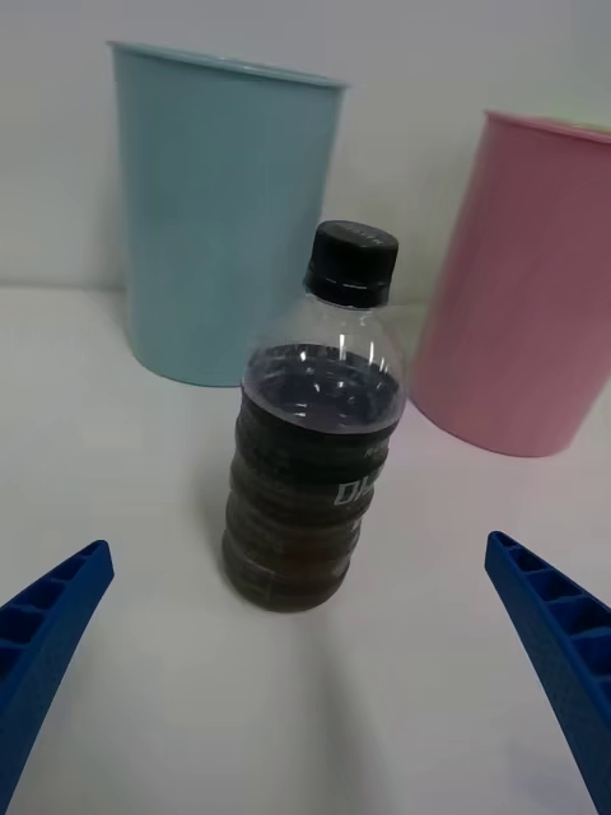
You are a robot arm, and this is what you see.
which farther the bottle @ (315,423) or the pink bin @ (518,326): the pink bin
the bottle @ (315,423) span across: 6.2 centimetres
